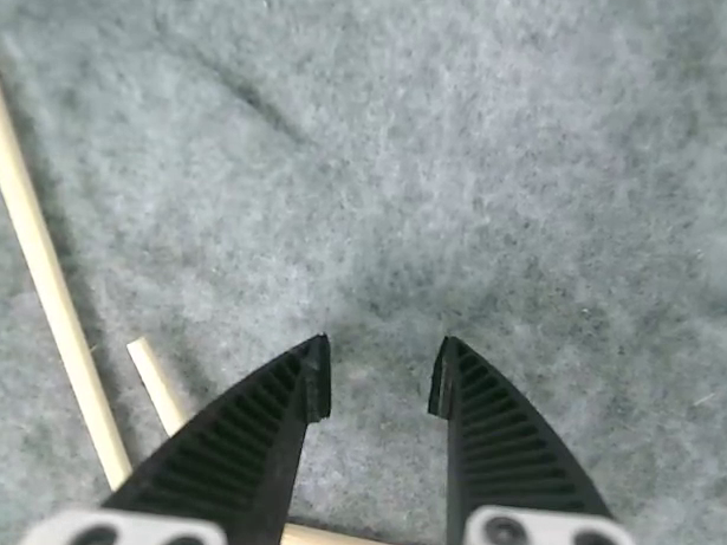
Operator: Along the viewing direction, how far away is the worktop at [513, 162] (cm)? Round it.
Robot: 12
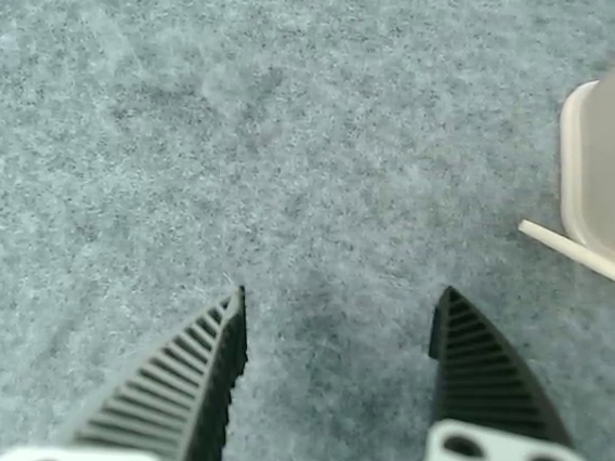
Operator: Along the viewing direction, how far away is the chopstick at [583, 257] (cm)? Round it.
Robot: 15
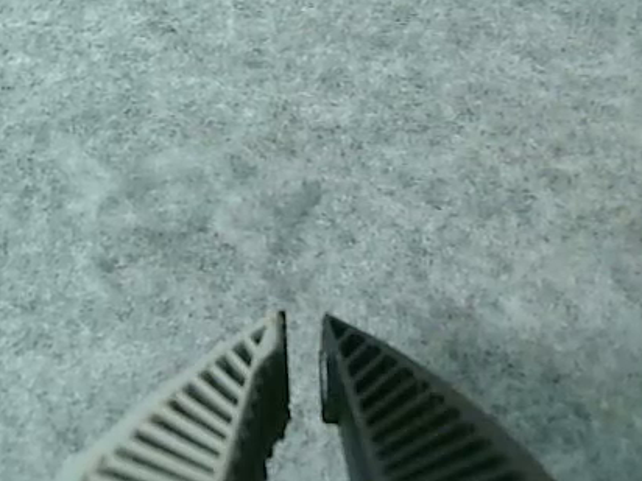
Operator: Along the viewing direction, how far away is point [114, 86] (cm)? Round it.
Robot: 19
